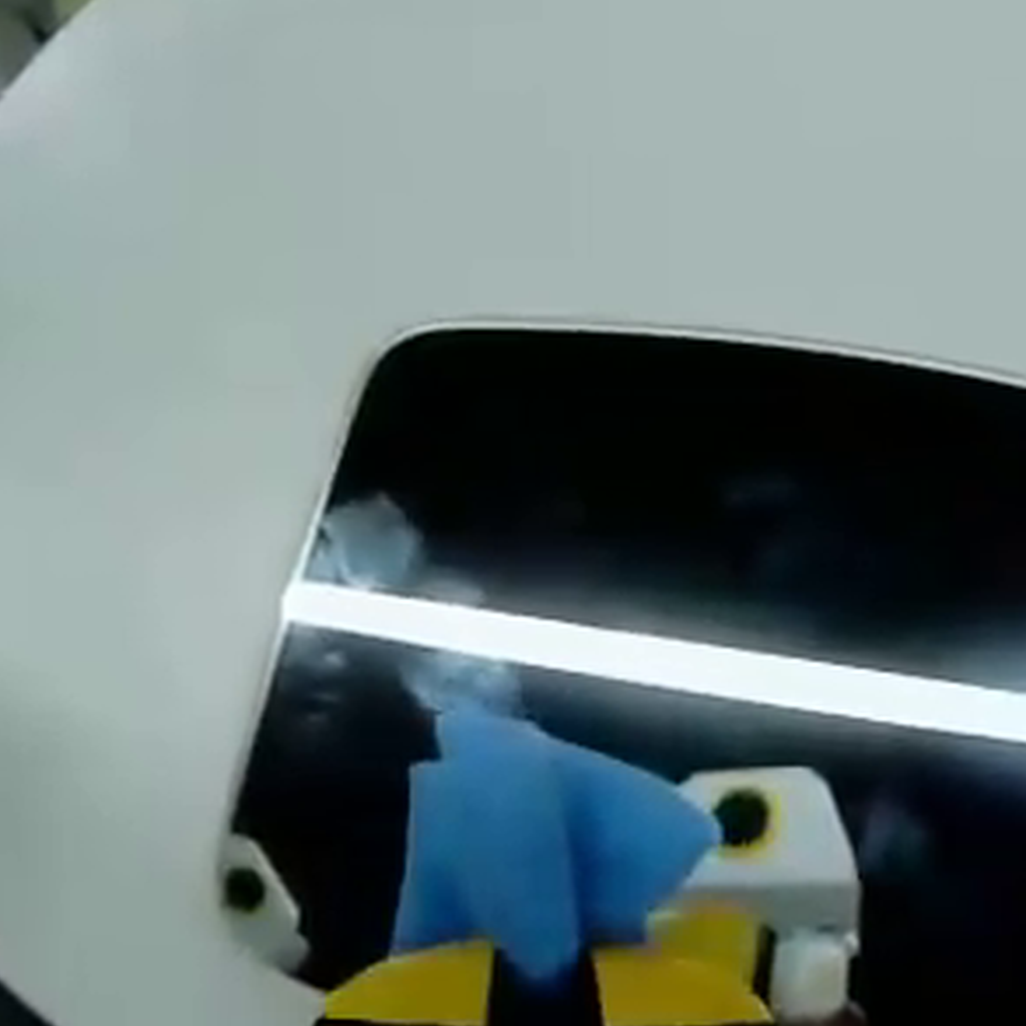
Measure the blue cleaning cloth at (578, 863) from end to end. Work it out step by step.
Physical size: about 4.4 cm
Edges: (411, 825), (677, 886)
Size in pixels = sqrt((677 - 411)^2 + (886 - 825)^2) = 273 px
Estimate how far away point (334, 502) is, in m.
0.179
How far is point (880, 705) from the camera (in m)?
0.129
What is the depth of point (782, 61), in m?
0.188
